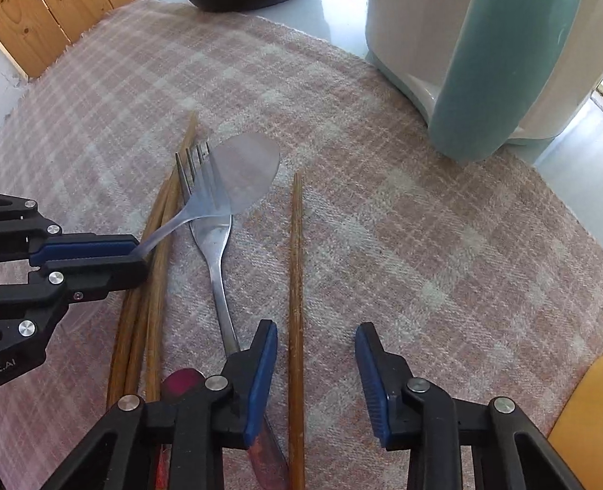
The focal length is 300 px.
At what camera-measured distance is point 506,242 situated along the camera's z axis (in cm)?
12.9

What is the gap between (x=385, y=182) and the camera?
0.145 metres

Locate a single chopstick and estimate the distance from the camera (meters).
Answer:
(296, 282), 0.133 meters

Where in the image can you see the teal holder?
(492,38)

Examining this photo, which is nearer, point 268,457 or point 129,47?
point 268,457

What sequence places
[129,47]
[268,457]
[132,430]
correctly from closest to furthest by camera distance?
1. [132,430]
2. [268,457]
3. [129,47]

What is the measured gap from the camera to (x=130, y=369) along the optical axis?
12.5cm

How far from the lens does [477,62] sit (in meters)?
0.068

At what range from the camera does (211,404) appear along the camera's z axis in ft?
0.225

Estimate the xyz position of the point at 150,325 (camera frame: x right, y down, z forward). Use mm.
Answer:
(-75, 39, 129)

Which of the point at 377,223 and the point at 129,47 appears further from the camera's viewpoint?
the point at 129,47

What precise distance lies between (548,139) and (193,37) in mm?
302

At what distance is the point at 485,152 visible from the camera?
0.103 m

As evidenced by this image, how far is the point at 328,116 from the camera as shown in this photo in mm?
161

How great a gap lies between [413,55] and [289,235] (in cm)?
11.8

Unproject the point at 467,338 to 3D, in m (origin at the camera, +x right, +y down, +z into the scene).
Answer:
(0.078, 0.044, 0.117)

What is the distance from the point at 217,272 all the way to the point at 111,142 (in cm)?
14.4

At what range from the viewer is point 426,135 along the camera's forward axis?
152 millimetres

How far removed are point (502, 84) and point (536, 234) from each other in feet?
0.334
